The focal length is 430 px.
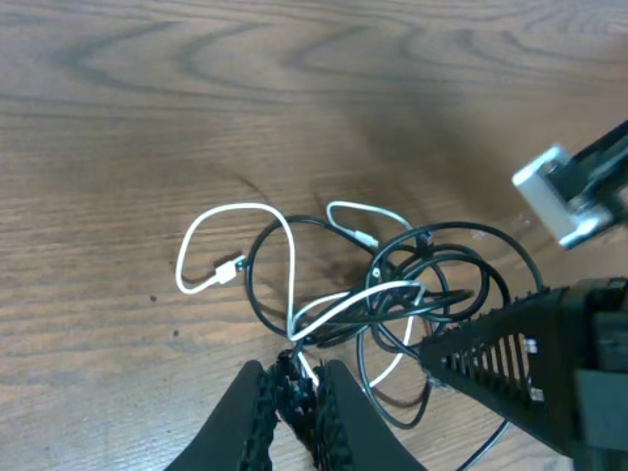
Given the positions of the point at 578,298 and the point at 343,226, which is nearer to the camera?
the point at 578,298

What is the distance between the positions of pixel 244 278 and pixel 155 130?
0.465 ft

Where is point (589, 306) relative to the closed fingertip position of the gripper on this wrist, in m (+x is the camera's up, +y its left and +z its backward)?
(0.006, -0.113, -0.075)

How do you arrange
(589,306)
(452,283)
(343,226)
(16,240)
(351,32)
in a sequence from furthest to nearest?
(351,32)
(452,283)
(343,226)
(16,240)
(589,306)

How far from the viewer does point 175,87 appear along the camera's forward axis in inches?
14.16

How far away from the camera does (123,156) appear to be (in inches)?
12.93

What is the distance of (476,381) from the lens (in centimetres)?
20.5

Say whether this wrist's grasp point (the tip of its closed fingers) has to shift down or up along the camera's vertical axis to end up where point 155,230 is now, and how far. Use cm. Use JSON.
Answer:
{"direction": "up", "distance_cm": 3.7}

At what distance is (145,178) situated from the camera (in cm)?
33.0

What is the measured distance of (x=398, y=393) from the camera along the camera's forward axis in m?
0.365

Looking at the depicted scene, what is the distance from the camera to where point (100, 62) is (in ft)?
1.117

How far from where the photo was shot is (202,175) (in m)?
0.348

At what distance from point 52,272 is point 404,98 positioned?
1.198 feet

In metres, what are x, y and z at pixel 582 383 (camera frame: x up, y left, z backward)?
(-0.055, -0.100, -0.161)

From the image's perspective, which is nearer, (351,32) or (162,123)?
(162,123)

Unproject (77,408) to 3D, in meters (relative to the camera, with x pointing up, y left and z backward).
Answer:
(-0.116, 0.158, -0.275)

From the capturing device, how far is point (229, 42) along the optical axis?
391 millimetres

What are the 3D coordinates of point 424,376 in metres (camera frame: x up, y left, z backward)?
(-0.124, -0.097, -0.379)

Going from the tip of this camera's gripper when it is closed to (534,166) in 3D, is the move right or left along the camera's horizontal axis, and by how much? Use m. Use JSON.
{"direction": "right", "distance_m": 0.099}

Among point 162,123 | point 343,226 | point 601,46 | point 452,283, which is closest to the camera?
point 162,123

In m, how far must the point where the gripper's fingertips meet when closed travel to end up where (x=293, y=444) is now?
0.260

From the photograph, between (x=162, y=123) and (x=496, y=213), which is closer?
(x=162, y=123)

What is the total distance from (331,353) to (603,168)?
0.791ft

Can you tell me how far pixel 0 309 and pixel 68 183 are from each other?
0.323 ft

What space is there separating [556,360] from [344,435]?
0.140m

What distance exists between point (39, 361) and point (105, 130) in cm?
17.7

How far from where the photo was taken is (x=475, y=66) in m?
0.506
